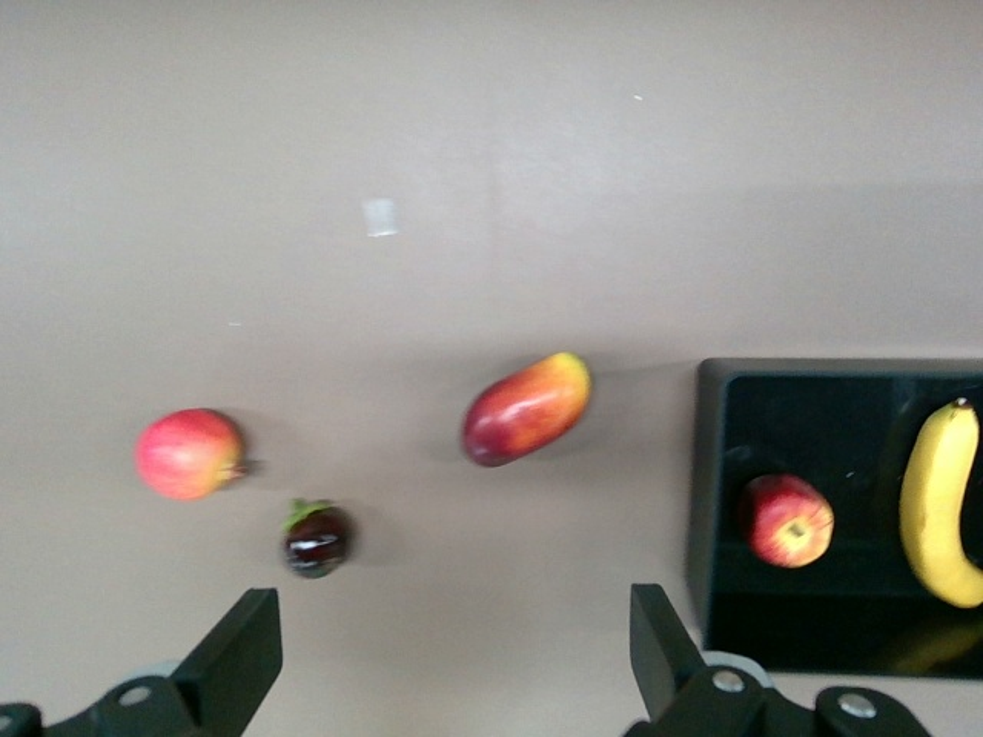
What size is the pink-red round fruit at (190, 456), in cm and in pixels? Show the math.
True size ≈ 7.7 cm
Endpoints: (183, 409), (198, 499)
Apparent size = sqrt((198 - 183)^2 + (499 - 409)^2) = 91 px
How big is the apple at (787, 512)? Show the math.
True size ≈ 7.4 cm
Endpoints: (787, 475), (787, 567)
Apparent size = 567 - 475 = 92 px
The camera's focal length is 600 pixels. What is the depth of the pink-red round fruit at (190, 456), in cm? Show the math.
Distance from the camera = focal length * true size / apparent size = 600 * 7.7 / 91 = 50.8 cm
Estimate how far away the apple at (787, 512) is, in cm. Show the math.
Distance from the camera = focal length * true size / apparent size = 600 * 7.4 / 92 = 48.3 cm
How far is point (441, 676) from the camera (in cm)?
59.2
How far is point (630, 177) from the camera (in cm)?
47.9
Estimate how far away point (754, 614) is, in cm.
52.2
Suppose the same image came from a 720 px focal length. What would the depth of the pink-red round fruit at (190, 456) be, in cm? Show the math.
Distance from the camera = focal length * true size / apparent size = 720 * 7.7 / 91 = 60.9 cm
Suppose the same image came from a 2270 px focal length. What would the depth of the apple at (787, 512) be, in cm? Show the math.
Distance from the camera = focal length * true size / apparent size = 2270 * 7.4 / 92 = 182.6 cm
